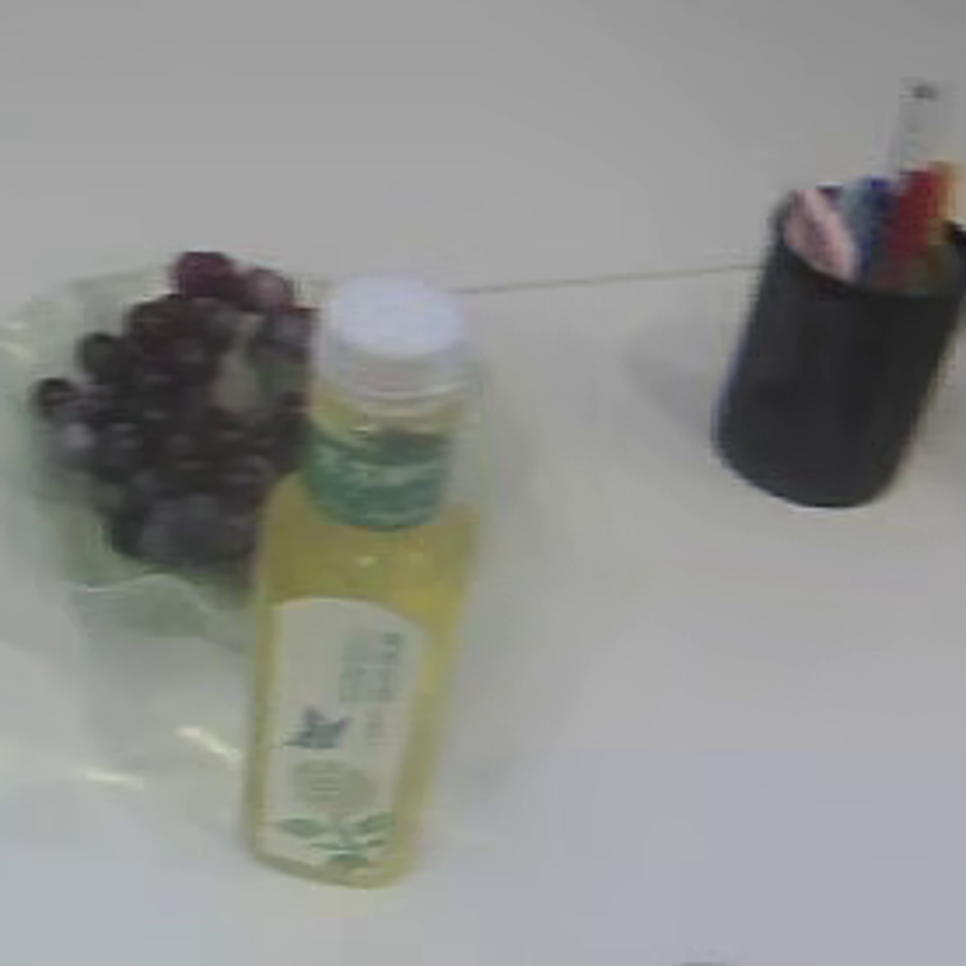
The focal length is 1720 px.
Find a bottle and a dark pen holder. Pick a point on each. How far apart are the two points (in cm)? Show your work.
Bottle: at (369, 537), depth: about 46.8 cm
Dark pen holder: at (834, 369), depth: about 68.5 cm
Gap in the image plane: about 21.3 cm
Depth gap = 68.5 - 46.8 = 21.7 cm
Distance = sqrt(gap in the image plane^2 + depth gap^2) = sqrt(21.3^2 + 21.7^2) = 30.4 cm
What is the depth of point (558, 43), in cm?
101.7
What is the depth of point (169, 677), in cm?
62.7
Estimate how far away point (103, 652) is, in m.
0.64
